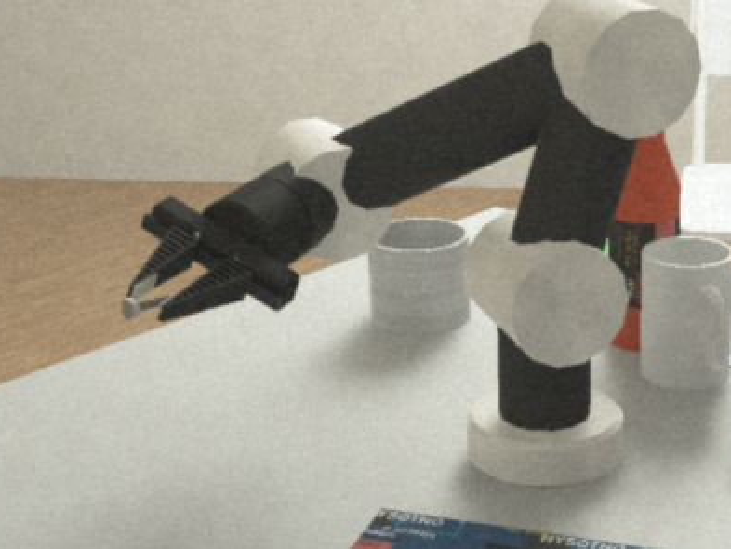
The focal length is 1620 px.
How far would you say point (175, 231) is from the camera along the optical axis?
1129 mm

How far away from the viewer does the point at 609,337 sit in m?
1.13

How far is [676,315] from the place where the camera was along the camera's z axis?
1277 millimetres

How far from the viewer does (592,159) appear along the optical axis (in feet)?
3.60

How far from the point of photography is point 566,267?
1.10 meters

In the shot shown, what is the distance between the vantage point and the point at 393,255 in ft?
4.62

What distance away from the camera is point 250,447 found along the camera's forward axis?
1.24 metres

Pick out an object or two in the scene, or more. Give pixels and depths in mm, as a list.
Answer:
- mug (419,278): 1409 mm

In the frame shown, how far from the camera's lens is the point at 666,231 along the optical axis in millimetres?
1336
